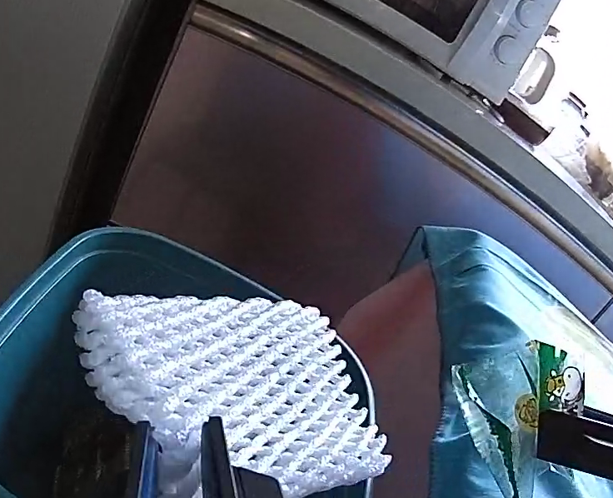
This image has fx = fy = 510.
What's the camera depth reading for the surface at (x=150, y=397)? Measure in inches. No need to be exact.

approx. 5 in

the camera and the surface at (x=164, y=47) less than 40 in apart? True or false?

true

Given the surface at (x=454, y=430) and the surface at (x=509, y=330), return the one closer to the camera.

the surface at (x=454, y=430)

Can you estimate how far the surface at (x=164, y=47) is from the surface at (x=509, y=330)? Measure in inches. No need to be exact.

approx. 18 in

